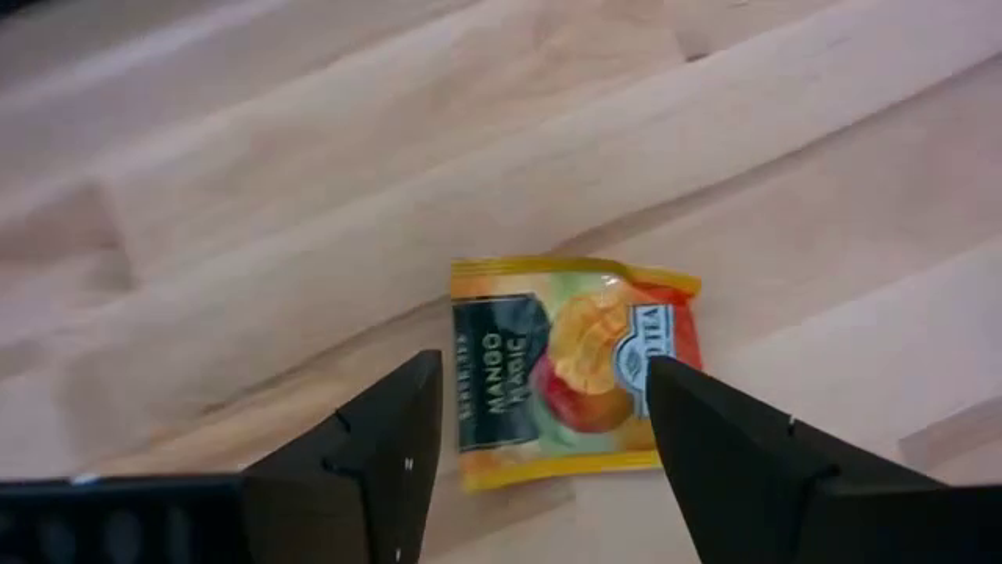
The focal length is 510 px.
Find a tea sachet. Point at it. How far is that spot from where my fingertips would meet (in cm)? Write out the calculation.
Where the fingertips would meet: at (552, 375), depth ≈ 11.0 cm
Tea sachet: at (572, 372), depth ≈ 14.7 cm
Forward = object depth - fingertip depth = 14.7 - 11.0 = 3.7 cm
Right of the fingertips ≈ 0.9 cm
Down from the fingertips ≈ 0.6 cm
Total distance = √(forward² + right² + down²) = √(3.7² + 0.9² + 0.6²) = 3.9 cm
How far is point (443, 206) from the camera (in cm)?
15.7
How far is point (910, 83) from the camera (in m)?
0.158
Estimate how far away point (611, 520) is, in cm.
15.1
